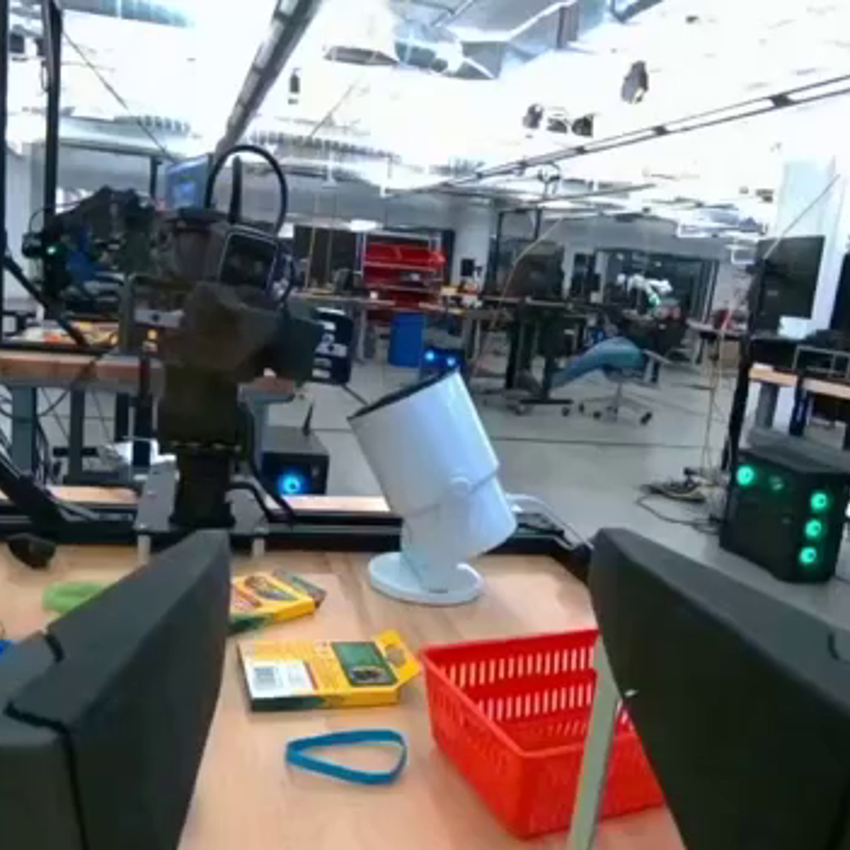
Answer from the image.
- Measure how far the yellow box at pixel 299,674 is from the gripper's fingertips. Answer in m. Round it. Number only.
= 0.44
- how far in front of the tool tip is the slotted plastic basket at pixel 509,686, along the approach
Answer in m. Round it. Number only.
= 0.31
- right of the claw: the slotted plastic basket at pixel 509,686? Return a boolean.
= true
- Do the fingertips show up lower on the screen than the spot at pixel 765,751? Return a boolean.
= false
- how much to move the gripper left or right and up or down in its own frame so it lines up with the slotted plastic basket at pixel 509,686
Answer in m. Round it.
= right: 0.09; down: 0.27
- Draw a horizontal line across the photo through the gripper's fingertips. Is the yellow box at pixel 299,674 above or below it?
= below
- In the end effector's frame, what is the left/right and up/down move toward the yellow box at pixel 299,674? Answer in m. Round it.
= left: 0.04; down: 0.28
